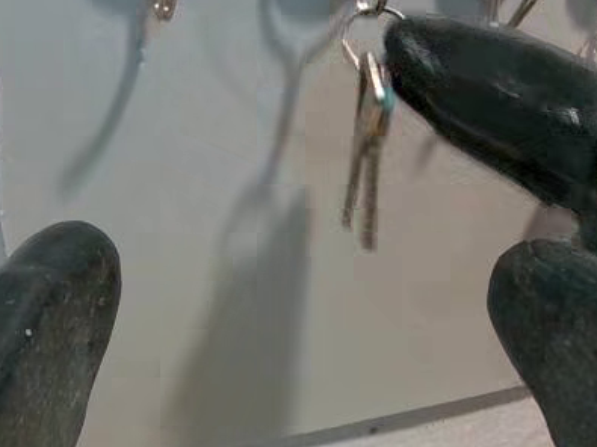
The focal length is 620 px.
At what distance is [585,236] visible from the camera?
13.2cm

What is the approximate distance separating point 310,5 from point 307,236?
0.242 ft

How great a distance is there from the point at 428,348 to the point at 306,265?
67mm

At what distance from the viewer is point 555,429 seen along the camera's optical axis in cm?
8.7

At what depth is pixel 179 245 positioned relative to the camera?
0.191 m

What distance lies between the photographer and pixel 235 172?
7.52 inches

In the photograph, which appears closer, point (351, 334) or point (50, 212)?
point (50, 212)

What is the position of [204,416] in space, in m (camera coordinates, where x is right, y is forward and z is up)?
(-0.033, 0.213, -0.067)

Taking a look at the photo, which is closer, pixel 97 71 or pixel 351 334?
pixel 97 71

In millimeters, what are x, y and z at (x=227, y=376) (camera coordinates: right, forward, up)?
(-25, 212, -53)

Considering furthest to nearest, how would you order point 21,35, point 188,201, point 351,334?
point 351,334
point 188,201
point 21,35

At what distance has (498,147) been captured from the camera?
14.3 centimetres

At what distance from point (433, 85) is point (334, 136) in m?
0.052

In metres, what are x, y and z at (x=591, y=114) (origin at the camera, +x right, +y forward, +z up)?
(0.060, 0.129, 0.022)

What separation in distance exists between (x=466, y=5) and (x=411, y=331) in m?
0.118

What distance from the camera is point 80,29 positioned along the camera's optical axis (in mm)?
162

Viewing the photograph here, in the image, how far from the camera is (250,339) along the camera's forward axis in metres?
0.210

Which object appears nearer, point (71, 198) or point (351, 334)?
point (71, 198)

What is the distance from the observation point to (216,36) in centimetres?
17.6

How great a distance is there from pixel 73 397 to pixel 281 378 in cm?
14.6

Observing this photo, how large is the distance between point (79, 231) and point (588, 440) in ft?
0.242

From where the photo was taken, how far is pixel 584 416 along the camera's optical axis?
0.079m

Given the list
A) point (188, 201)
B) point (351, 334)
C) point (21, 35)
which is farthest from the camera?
point (351, 334)
